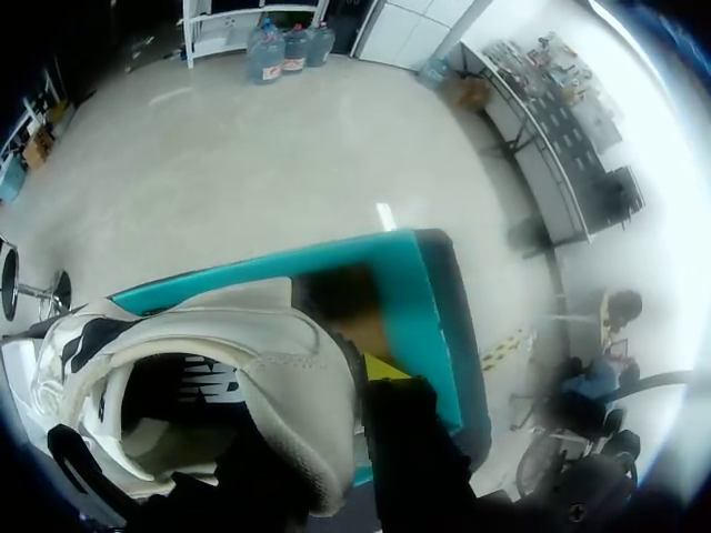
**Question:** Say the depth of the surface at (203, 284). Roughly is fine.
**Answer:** It's 20 centimeters away.

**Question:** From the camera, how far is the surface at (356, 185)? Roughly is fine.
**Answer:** Somewhere near 136 centimeters.

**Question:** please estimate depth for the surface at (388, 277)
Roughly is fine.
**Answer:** Roughly 35 centimeters.

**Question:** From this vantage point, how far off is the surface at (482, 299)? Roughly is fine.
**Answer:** Roughly 148 centimeters.

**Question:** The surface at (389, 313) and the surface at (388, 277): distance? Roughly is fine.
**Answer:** approx 6 centimeters

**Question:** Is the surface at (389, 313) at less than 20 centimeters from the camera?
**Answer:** No

